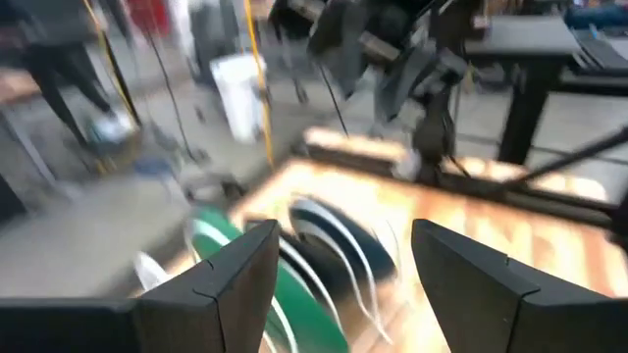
The horizontal offset in the image from the tool tip to the green plate at pixel (319,336) is 0.008 metres to the left.
The approach depth from the fingertips to the green plate at pixel (319,336) is about 0.125 metres.
Pointing the TCP at the green plate at pixel (319,336) means moving it in the image down.
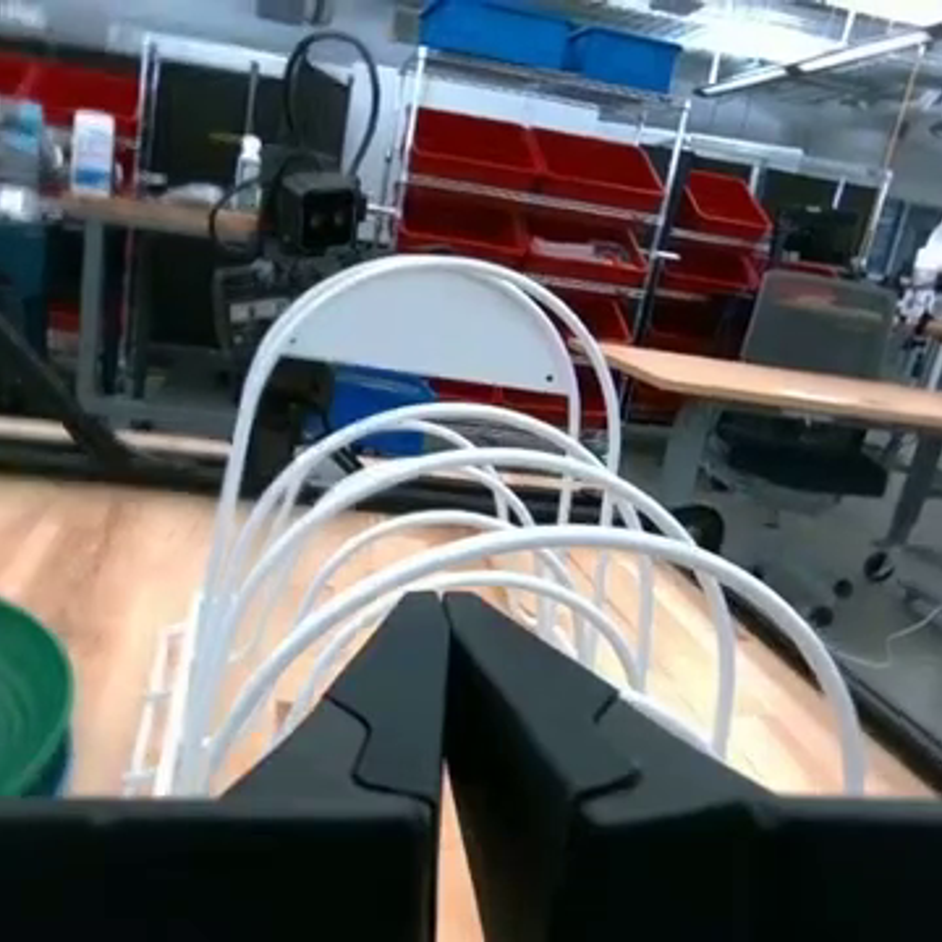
The horizontal offset in the image from the tool tip to the green plate at pixel (22,658) is 0.165 metres to the left.
The approach depth from the fingertips to the green plate at pixel (22,658) is about 0.234 metres.
Pointing the TCP at the green plate at pixel (22,658) means moving it in the image down.
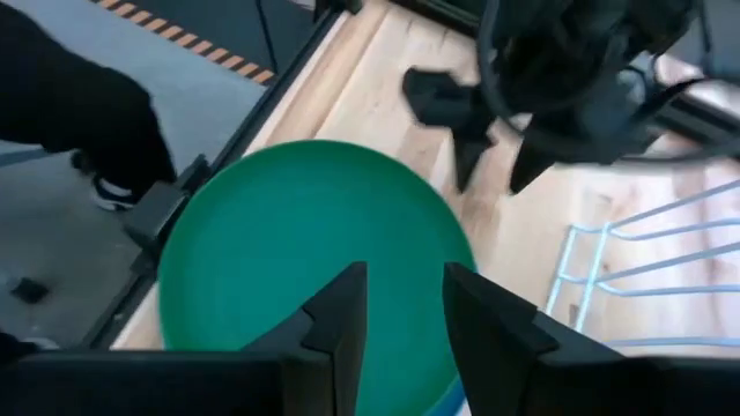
The horizontal offset in the image from the tool tip to the green plate at pixel (317,206) is 0.062 metres to the left.
The approach depth from the fingertips to the green plate at pixel (317,206) is about 0.230 metres.
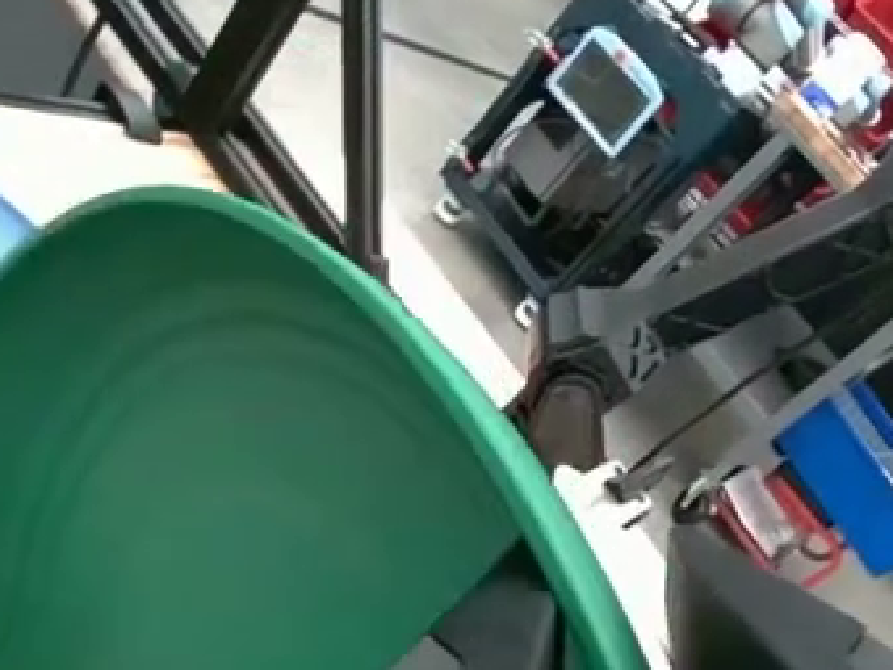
The horizontal offset in the image from the tool tip to the green plate at pixel (221,482) is 0.069 metres to the left.
The approach depth from the fingertips to the green plate at pixel (221,482) is about 0.050 metres.
